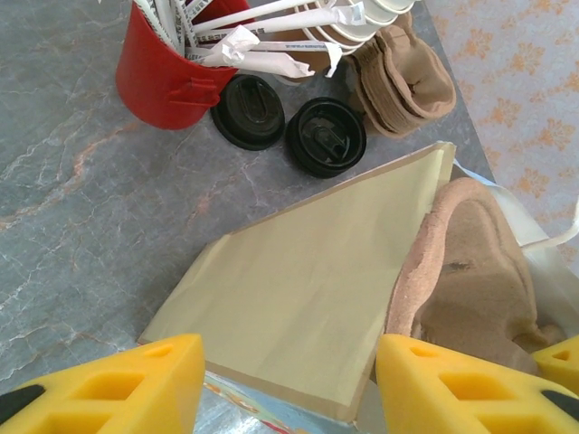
Shove the red cup located at (167, 90) toward the brown cup carrier located at (463, 296): does it go left or right in this picture?
Right.
Suppose a person claims the brown cup carrier located at (463, 296) is farther from the lens than the red cup located at (167, 90). Is that person right or wrong?
Wrong.
Suppose the brown cup carrier located at (463, 296) gets carried past the red cup located at (167, 90) to its far side. Would it go left or right across the image?
Left.
Reading the picture as a north-up map, is the brown cup carrier located at (463, 296) further north than the red cup located at (167, 90)?
No.
Looking from the bottom of the picture upward, is the brown cup carrier located at (463, 296) seen later than the red cup located at (167, 90)?
No.
